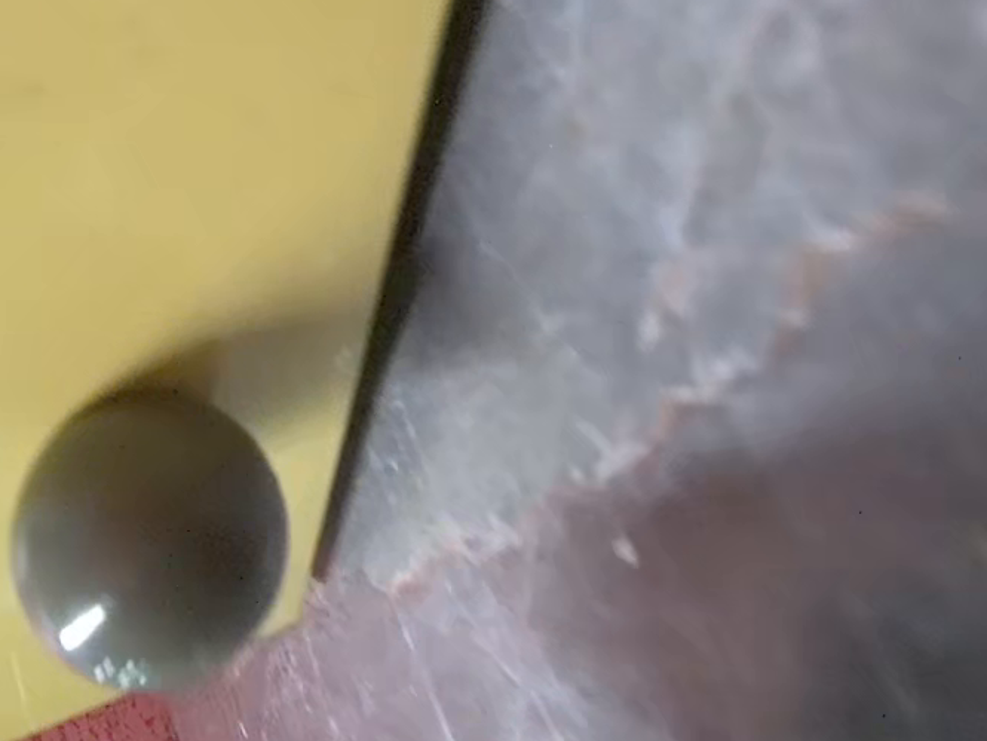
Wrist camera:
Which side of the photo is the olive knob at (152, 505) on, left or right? Left
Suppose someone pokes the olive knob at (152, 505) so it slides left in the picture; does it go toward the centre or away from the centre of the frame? Away from the centre
